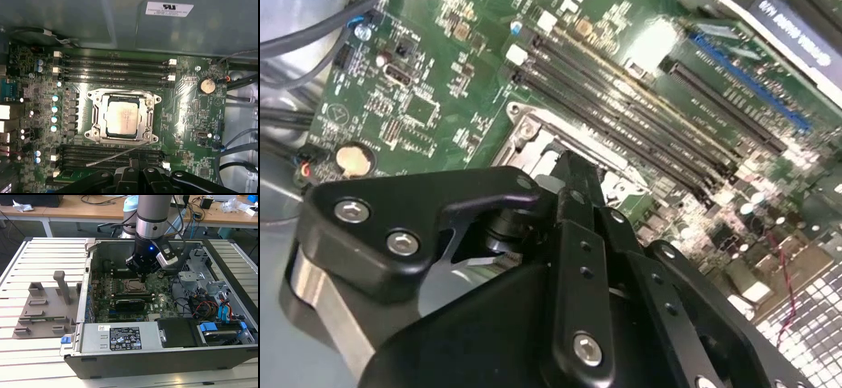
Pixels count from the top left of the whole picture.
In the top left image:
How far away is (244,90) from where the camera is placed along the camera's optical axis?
0.242m

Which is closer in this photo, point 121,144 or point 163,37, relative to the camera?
point 163,37

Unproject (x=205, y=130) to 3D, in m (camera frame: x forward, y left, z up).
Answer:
(0.227, -0.110, -0.046)

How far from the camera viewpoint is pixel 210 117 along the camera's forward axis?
22.7 centimetres

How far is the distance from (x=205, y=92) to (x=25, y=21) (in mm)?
225

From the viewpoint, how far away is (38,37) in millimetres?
189

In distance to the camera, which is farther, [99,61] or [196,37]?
[99,61]

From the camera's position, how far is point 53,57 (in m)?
0.221

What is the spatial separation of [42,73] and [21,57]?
3.7cm

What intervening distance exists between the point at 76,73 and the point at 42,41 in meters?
0.058

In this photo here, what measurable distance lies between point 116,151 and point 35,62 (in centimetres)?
17.1

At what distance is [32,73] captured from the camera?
0.721 feet

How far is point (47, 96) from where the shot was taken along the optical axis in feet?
0.731

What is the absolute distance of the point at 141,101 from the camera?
0.714ft

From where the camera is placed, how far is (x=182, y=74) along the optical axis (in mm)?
224

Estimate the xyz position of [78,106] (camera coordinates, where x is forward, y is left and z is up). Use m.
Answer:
(0.223, 0.070, -0.011)

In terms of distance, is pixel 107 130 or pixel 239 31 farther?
pixel 107 130
